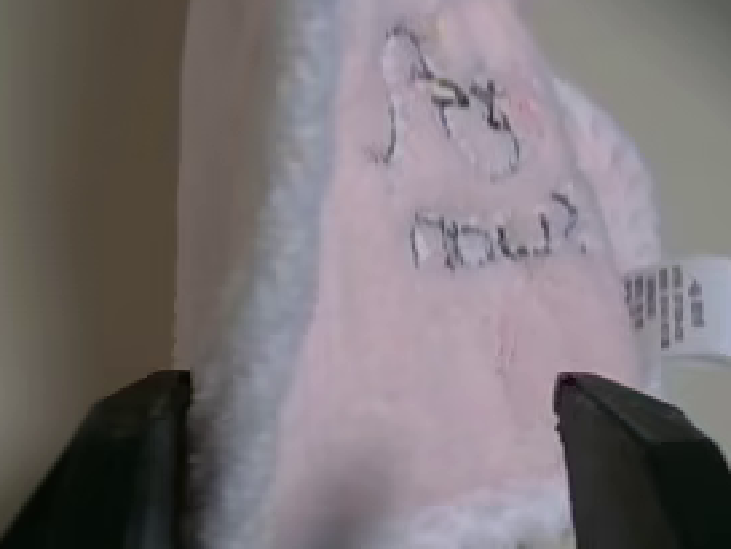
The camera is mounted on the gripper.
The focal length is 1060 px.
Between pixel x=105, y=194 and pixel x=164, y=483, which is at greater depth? pixel x=105, y=194
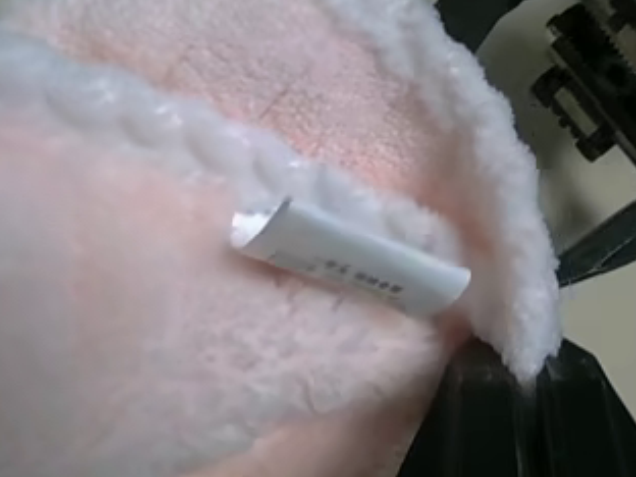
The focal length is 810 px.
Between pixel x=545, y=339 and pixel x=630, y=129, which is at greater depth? pixel x=630, y=129
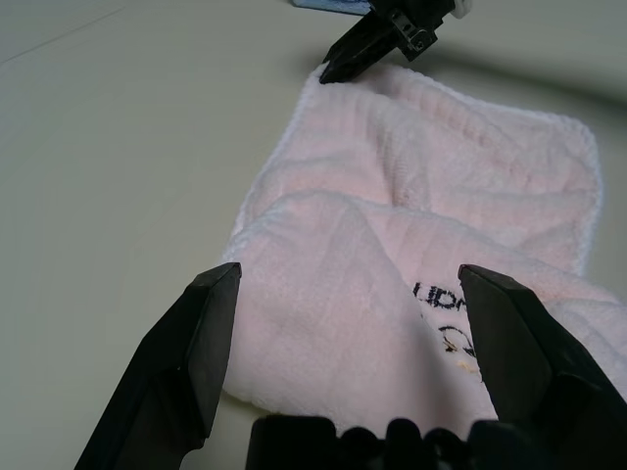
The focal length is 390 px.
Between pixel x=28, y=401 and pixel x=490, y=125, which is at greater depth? pixel x=490, y=125
